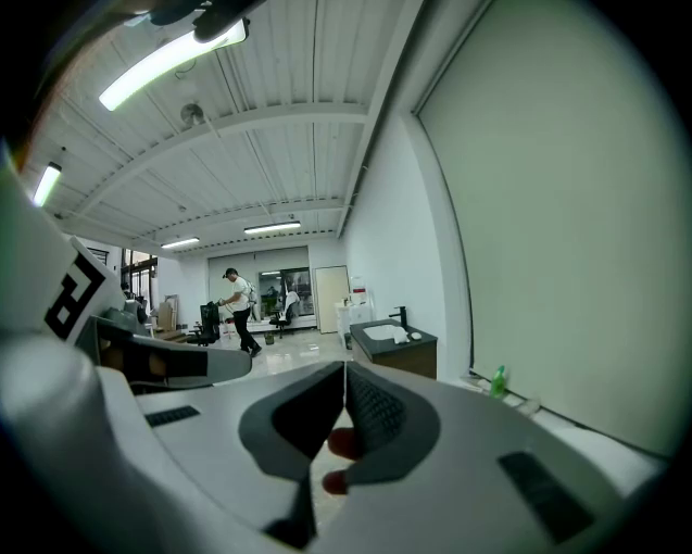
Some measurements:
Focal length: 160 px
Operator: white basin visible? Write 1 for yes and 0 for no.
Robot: 1
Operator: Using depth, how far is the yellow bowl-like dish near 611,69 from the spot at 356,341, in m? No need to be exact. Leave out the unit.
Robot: no yellow bowl-like dish in view
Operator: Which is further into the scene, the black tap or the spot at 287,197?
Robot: spot at 287,197
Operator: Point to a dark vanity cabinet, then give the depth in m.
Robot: 393,355, 0.9 m
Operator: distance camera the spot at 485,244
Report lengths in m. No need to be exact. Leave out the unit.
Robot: 0.7
